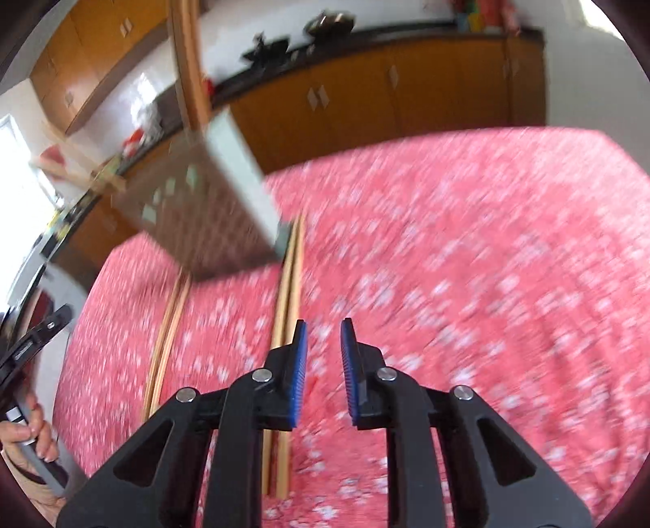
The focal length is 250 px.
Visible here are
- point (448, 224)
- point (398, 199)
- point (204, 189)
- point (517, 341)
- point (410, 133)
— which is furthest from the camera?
point (410, 133)

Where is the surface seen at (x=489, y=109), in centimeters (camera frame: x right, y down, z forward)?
(102.3, -96.1, 108.4)

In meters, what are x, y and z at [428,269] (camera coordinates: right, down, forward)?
(0.088, 0.004, 0.199)

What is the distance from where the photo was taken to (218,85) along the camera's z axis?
4.612 feet

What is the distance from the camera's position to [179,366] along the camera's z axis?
0.217 m

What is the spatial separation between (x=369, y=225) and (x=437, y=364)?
0.509 ft

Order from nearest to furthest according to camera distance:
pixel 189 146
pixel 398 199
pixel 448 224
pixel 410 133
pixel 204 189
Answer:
pixel 189 146 < pixel 204 189 < pixel 448 224 < pixel 398 199 < pixel 410 133

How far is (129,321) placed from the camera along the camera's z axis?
299 mm

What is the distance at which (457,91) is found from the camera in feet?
3.390

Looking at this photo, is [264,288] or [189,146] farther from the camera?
[264,288]

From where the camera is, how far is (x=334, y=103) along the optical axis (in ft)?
3.767

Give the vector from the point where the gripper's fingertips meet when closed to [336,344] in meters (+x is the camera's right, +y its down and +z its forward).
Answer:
(0.008, 0.025, 0.056)

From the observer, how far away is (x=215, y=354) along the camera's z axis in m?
0.213

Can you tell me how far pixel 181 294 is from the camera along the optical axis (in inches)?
11.24

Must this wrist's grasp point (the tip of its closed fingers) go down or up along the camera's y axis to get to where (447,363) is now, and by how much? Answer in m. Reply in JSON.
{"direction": "down", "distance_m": 0.031}

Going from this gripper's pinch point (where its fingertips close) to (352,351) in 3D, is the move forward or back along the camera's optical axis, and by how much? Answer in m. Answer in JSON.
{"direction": "back", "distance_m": 0.042}

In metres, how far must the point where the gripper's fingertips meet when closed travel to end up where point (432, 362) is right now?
0.082

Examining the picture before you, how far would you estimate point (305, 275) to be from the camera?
239 mm

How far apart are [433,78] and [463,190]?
1274 mm

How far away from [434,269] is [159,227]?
0.267 metres

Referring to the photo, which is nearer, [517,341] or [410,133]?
[517,341]

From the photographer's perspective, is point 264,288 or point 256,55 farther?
point 256,55

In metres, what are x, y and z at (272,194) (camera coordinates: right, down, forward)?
(-0.078, -0.104, 0.360)

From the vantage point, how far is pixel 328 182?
1.091ft

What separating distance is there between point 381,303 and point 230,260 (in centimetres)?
16.6

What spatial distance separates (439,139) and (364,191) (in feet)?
0.553

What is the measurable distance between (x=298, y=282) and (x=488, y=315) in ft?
0.549
